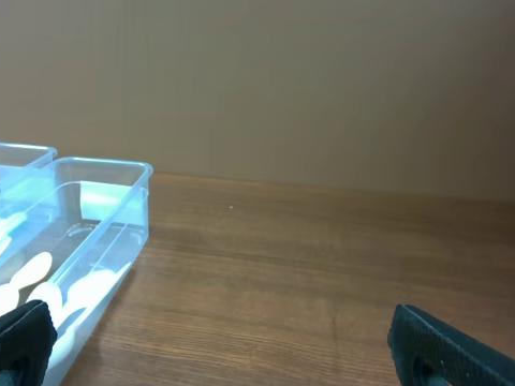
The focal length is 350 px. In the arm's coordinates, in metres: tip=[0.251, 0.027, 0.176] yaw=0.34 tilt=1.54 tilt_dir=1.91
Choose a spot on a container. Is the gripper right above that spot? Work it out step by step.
Container: at (72, 209)
Going straight down, the gripper lands: below the image
Offset right in the image ≈ -0.202 m
Offset up in the image ≈ 0.346 m
Image right, in the arm's axes = (cos(yaw), sin(yaw)) = (cos(0.34), sin(0.34)) = (0.943, 0.333)
Image up, in the arm's axes = (-sin(yaw), cos(yaw)) = (-0.333, 0.943)
Move = offset right * image right + offset up * image up = -0.202 * (0.943, 0.333) + 0.346 * (-0.333, 0.943) = (-0.306, 0.259) m
New position = tip + move = (0.251, 0.027) + (-0.306, 0.259) = (-0.055, 0.286) m
Length of the move = sqrt((-0.306)^2 + 0.259^2) = 0.401 m
Lined up (within 0.02 m)? 0.401 >= 0.02, so no
